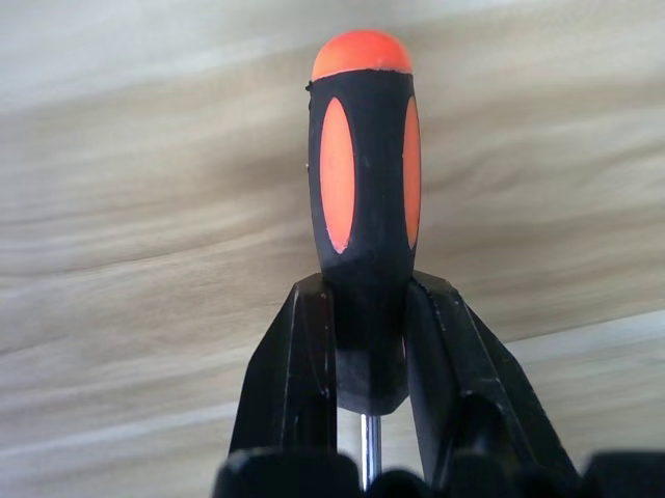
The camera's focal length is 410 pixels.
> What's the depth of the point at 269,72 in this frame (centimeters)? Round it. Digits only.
16
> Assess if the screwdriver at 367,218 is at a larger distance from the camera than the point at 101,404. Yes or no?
no
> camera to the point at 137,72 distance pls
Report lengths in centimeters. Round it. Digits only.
16
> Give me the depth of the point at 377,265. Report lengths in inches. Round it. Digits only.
3
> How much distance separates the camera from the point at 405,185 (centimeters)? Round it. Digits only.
8
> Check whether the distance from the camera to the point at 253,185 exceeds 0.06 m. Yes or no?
yes
